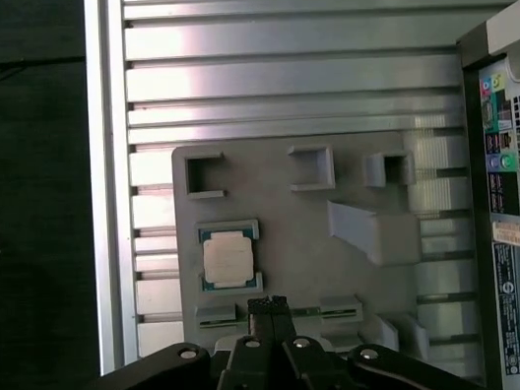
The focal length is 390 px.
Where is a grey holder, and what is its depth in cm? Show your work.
Position in the image: (388, 237)
Endpoints: (370, 259), (377, 214)
Size in pixels = √((377 − 370)² + (259 − 214)²) = 46 px
True size ≈ 2.7 cm
Depth = focal length × true size / size in pixels = 390 × 2.7 / 46 = 22.9 cm
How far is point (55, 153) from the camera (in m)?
1.209
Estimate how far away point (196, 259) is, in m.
0.359
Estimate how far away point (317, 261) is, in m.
0.362
